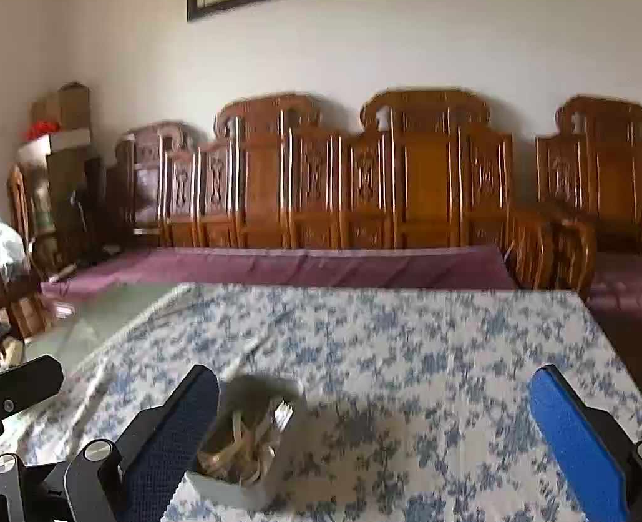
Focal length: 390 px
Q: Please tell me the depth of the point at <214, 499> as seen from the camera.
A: The distance from the camera to the point at <214, 499> comes out to 39.8 centimeters.
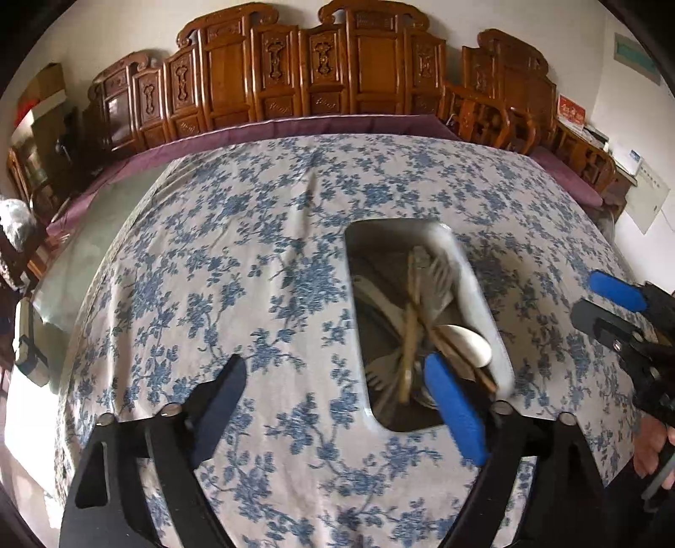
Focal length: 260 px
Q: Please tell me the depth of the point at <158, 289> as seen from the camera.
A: The distance from the camera to the point at <158, 289> comes out to 28.5 centimeters.
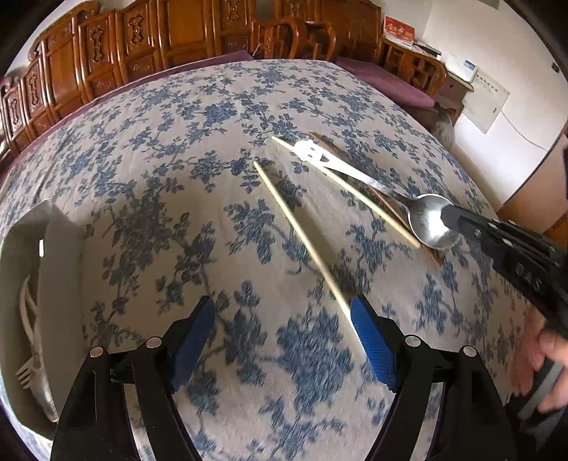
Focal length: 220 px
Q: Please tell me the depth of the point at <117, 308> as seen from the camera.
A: The distance from the camera to the point at <117, 308> comes out to 12.8 centimeters.
